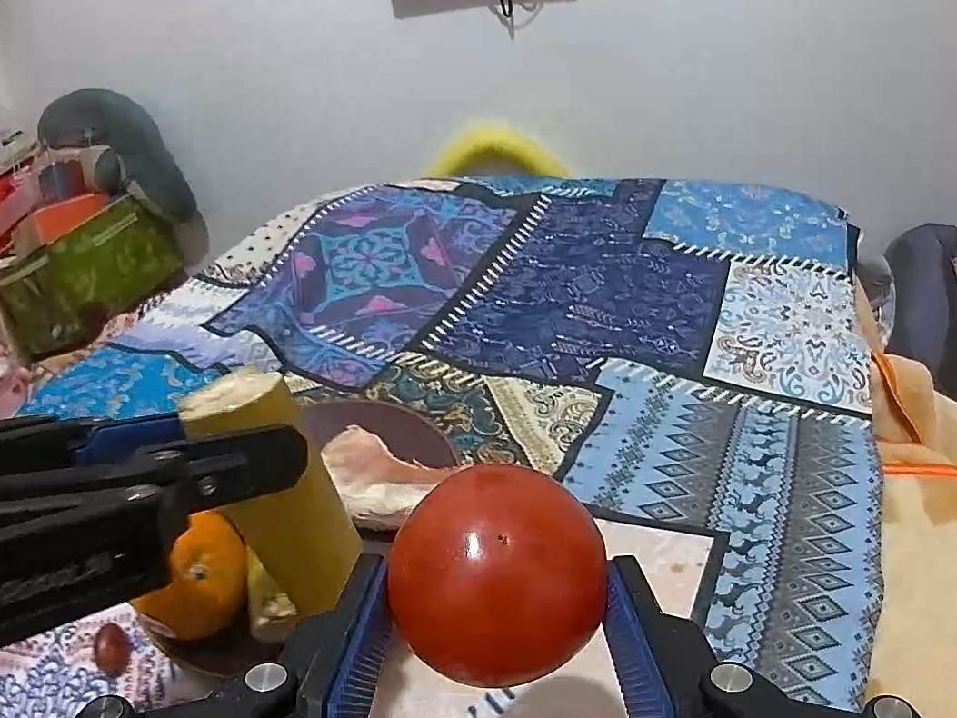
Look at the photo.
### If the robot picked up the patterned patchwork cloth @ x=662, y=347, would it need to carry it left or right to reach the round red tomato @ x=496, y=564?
left

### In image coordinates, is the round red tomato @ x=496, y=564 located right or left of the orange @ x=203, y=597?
right

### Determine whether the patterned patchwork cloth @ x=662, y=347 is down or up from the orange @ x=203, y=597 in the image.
up

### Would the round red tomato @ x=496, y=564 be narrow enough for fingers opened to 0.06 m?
Yes.

